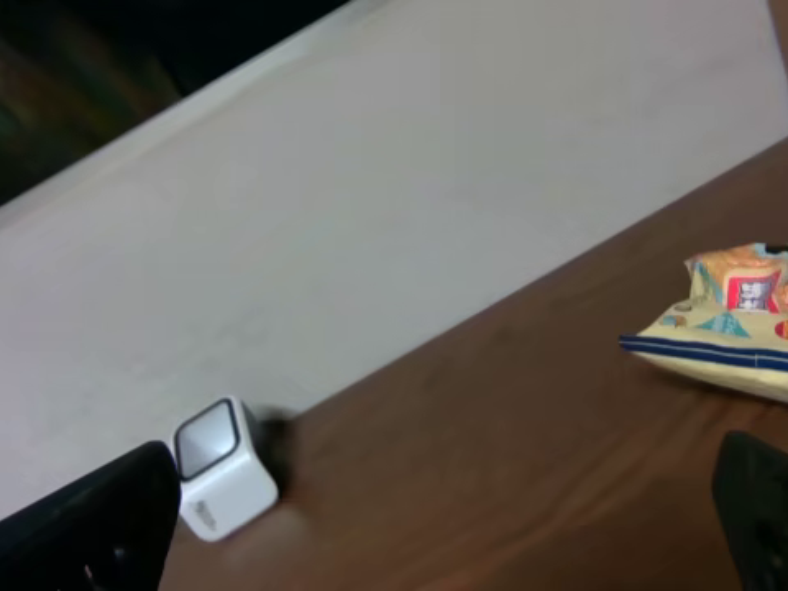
1. how far from the yellow snack bag seen at x=770, y=355 are the gripper tips right now
a: 44.2 cm
b: 20.3 cm
c: 30.0 cm
c
